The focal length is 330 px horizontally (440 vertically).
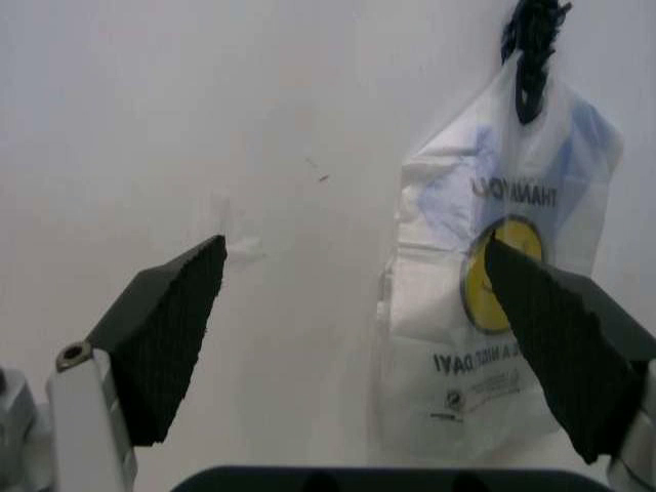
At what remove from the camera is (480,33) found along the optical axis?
395 millimetres

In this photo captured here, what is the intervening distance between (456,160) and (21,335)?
53.1cm

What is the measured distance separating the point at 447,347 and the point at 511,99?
23.1 cm

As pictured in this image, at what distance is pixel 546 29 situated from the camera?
1.226ft

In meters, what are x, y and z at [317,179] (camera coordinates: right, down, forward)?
(-0.012, -0.060, 0.397)

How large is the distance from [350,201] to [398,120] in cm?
9.3

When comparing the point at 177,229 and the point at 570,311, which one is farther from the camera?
the point at 177,229

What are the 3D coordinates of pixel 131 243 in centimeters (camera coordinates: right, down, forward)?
(-22.6, -0.3, 37.8)

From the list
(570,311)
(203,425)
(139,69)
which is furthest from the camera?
(203,425)

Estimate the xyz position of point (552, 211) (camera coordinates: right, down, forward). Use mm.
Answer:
(293, -35, 429)

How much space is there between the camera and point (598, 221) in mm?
456

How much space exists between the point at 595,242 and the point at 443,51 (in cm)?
29.9

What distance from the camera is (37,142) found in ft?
1.138

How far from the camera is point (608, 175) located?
1.465ft

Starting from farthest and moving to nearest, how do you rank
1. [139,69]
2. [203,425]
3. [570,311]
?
[203,425]
[139,69]
[570,311]

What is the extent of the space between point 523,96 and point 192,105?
380 mm

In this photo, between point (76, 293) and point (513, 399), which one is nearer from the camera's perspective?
point (76, 293)

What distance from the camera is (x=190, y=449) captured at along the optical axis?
1.410ft

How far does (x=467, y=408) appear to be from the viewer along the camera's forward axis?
1.329 ft

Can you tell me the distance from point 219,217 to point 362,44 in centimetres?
22.3

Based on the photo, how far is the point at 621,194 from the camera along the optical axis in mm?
461

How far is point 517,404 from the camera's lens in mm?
468

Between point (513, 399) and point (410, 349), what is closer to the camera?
point (410, 349)
